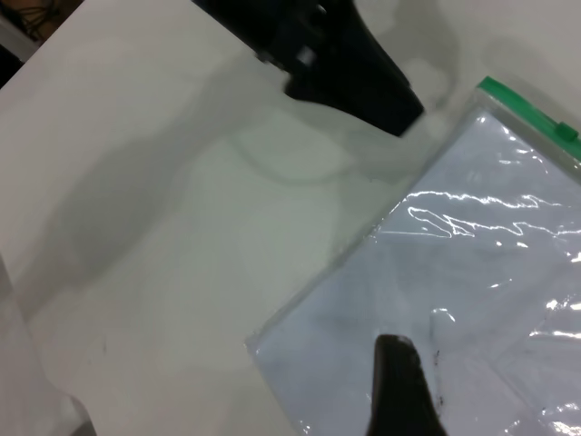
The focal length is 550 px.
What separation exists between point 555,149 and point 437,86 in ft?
0.322

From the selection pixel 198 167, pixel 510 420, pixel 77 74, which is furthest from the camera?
pixel 77 74

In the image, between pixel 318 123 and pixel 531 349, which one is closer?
pixel 531 349

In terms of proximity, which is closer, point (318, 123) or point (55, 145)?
point (318, 123)

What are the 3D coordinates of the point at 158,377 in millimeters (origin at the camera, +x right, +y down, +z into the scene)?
(-94, 114, 410)

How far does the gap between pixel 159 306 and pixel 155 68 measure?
0.818 feet

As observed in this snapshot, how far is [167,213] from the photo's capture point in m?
0.469

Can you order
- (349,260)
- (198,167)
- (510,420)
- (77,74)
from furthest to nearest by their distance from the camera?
(77,74)
(198,167)
(349,260)
(510,420)

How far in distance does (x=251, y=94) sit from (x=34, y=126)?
0.928 ft

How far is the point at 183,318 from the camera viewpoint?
1.376ft

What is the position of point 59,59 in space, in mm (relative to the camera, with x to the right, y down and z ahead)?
(-260, -188, 640)

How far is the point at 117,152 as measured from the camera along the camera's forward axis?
0.531m

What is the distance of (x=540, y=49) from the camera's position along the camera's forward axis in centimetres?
36.6

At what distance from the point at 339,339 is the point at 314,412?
1.86 inches

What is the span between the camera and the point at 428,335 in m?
0.326

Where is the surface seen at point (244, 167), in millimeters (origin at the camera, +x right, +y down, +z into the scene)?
(-33, -45, 447)

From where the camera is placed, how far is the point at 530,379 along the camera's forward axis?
0.293m

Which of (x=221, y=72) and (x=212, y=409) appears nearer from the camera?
(x=212, y=409)

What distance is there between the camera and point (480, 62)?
1.258ft

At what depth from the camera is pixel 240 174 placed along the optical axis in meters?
0.447

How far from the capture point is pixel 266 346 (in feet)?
1.235

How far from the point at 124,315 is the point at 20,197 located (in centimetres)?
21.6

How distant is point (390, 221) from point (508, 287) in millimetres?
85
